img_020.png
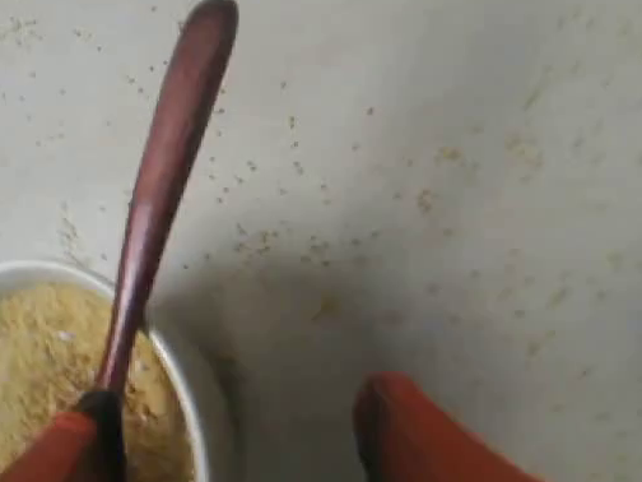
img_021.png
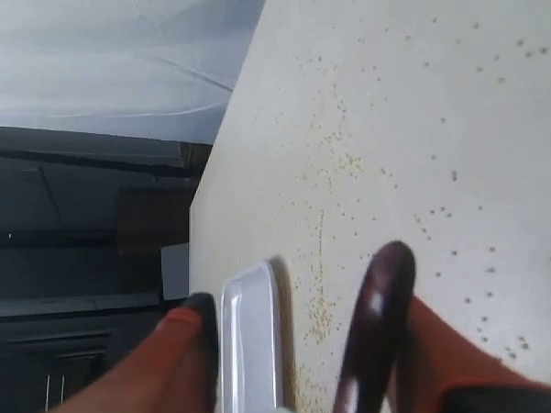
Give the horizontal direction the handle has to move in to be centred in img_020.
right
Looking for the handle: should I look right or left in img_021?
right
